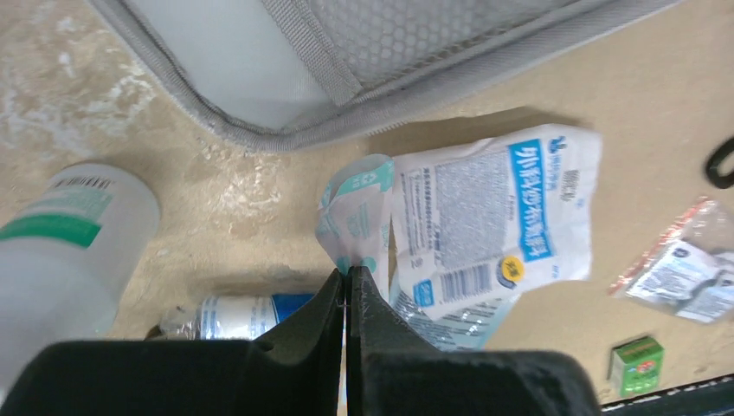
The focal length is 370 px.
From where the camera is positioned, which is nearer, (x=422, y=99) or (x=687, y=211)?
(x=422, y=99)

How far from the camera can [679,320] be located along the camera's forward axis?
313 mm

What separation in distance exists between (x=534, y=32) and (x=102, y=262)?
0.522 ft

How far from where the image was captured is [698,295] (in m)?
0.279

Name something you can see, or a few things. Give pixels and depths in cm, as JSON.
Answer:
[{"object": "small pale teal sachet", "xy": [357, 212], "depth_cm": 12.9}]

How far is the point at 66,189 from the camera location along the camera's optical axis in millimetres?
141

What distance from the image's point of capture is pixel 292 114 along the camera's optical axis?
0.458ft

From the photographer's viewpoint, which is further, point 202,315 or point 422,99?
point 202,315

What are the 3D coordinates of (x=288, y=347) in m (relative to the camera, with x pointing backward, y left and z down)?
(-0.072, 0.016, 0.026)

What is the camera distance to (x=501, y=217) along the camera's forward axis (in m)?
0.186

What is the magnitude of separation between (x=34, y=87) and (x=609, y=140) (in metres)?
0.266

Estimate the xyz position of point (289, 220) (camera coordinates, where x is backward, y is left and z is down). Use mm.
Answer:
(-194, 43, 5)

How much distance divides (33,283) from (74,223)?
2.7 centimetres

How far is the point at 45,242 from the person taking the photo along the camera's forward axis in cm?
11.7

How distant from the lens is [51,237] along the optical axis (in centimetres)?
11.9

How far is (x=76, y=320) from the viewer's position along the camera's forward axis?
0.115 meters

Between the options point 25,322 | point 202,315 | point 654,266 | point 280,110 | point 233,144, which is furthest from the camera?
point 654,266

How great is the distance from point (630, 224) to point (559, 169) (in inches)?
3.79
